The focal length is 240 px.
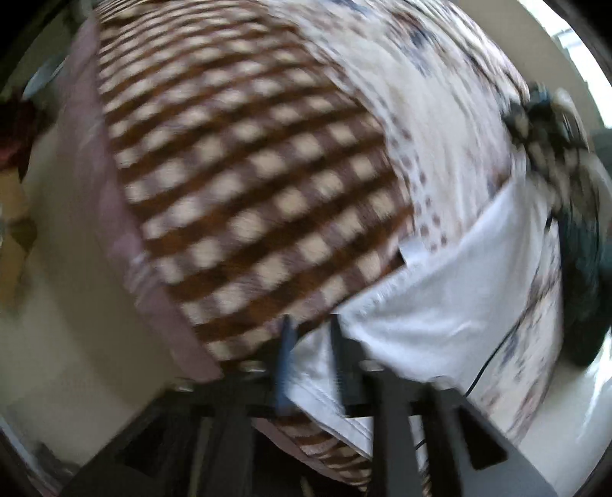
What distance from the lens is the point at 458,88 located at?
9.38 inches

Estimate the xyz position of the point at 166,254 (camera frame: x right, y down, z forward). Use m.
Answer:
(-0.085, -0.002, 0.121)

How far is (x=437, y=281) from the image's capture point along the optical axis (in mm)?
175

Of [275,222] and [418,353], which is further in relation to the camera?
[418,353]

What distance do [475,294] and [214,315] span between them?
0.783 ft

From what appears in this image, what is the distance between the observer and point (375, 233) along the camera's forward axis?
15.7 centimetres

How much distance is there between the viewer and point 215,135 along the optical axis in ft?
0.41

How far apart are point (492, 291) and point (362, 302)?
189 millimetres

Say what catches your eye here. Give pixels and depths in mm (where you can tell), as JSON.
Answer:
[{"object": "floor", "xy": [57, 306]}, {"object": "white garment", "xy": [440, 306], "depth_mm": 175}, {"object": "dark garment", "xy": [585, 268]}]

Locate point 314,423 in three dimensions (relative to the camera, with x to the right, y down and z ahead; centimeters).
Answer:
(0.4, 12.2, 14.3)

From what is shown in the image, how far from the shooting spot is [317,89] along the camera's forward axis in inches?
5.88

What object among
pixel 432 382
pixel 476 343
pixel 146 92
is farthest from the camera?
pixel 476 343

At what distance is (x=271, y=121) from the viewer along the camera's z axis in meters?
0.14

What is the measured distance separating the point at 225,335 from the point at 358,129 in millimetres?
172

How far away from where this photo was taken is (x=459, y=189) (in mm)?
203

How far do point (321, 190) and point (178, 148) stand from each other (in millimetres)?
97

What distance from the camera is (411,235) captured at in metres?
0.17

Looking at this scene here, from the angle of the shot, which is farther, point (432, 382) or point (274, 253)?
point (274, 253)
